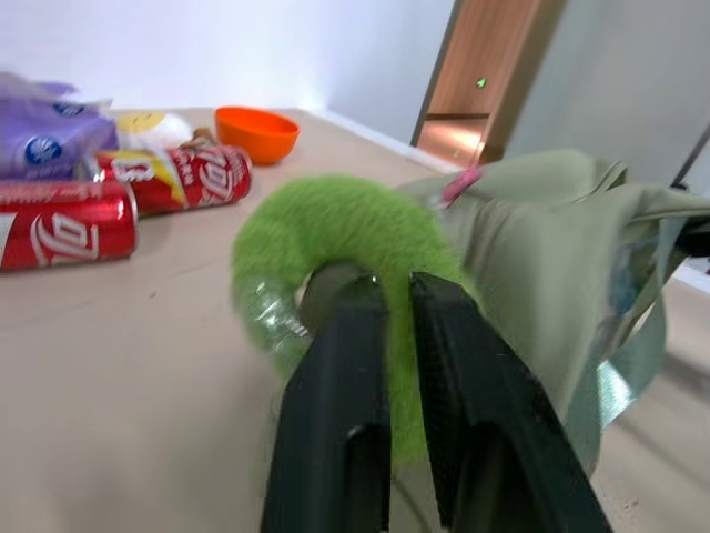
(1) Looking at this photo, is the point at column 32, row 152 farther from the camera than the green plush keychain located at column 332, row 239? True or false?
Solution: True.
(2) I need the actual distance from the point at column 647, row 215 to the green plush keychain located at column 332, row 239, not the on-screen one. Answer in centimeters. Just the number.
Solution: 18.5
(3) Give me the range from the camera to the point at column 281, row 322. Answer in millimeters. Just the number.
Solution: 117
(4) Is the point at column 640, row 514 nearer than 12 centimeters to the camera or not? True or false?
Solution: False.
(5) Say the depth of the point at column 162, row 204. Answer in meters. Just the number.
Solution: 0.371
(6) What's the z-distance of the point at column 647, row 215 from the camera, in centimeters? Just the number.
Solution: 21.7
